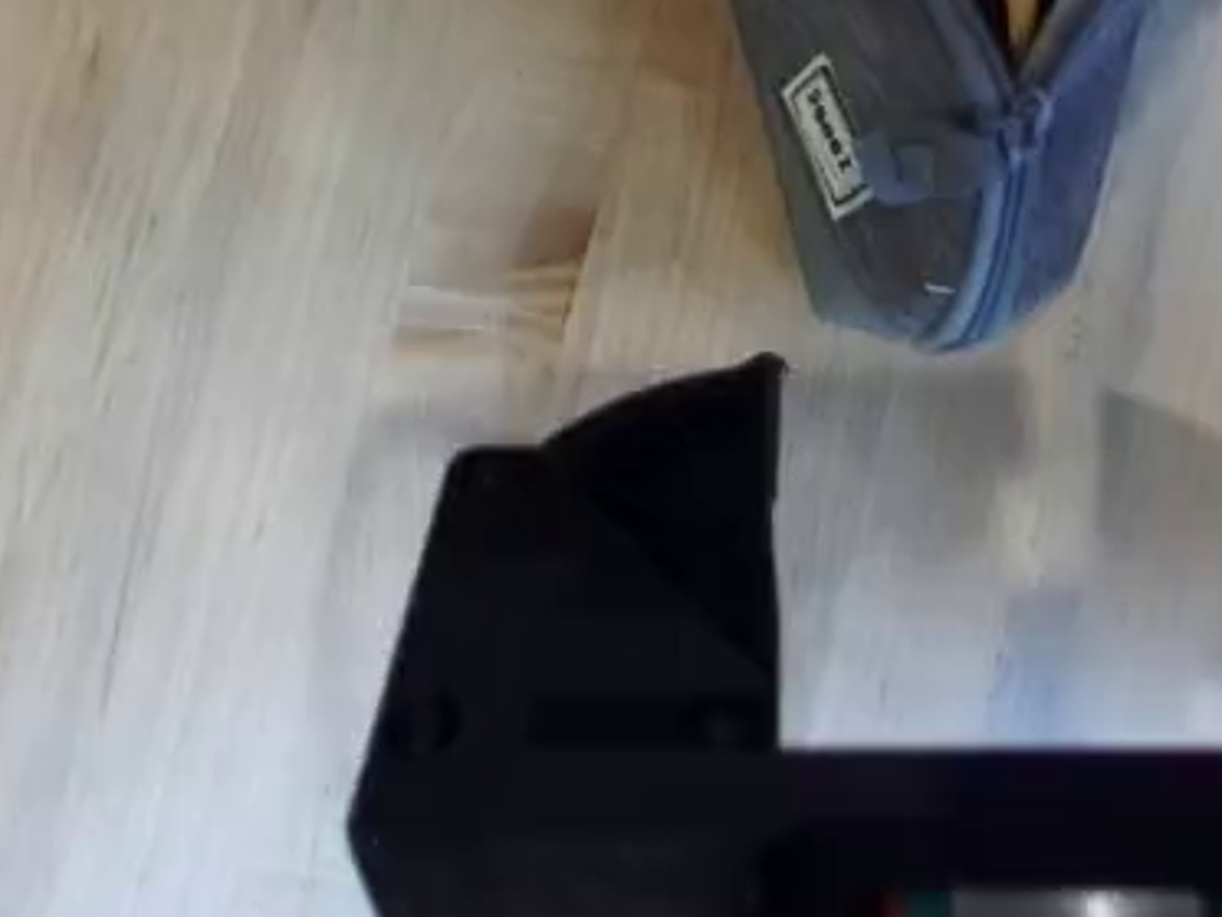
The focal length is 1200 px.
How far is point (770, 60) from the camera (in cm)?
31.6
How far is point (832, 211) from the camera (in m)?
0.31
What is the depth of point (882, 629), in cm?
32.7
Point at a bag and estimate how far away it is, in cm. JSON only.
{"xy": [941, 142], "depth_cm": 26.3}
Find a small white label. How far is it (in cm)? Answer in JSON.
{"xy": [816, 106], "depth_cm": 30.1}
